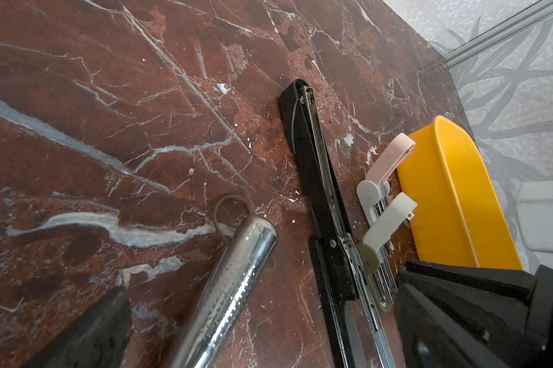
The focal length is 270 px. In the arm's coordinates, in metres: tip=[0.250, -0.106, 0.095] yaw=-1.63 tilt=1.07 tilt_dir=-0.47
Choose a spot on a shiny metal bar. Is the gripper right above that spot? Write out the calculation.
Shiny metal bar: at (232, 283)
Spot straight below the gripper: (169, 300)
Error right in the picture: about 0.024 m
Error up in the picture: about 0.008 m
Picture right, in the arm's axes = (cos(yaw), sin(yaw)) = (cos(-1.63), sin(-1.63)) = (-0.059, -0.998)
Picture up, in the arm's axes = (-sin(yaw), cos(yaw)) = (0.998, -0.059)
Move = error right * picture right + error up * picture up = 0.024 * (-0.059, -0.998) + 0.008 * (0.998, -0.059) = (0.007, -0.024) m
Goal = tip + move = (0.250, -0.106) + (0.007, -0.024) = (0.257, -0.130) m
Distance to move = sqrt(0.007^2 + (-0.024)^2) = 0.025 m
Lined up (within 0.02 m)? 0.025 >= 0.02, so no
